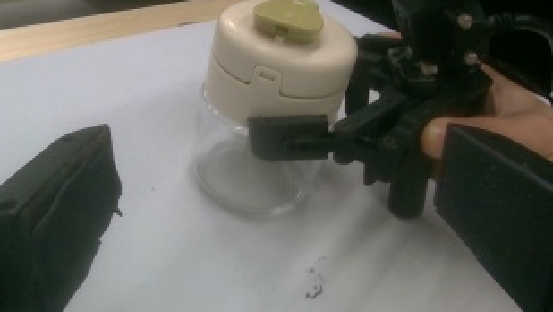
The breadth of the cream plastic lid is about 75 mm.
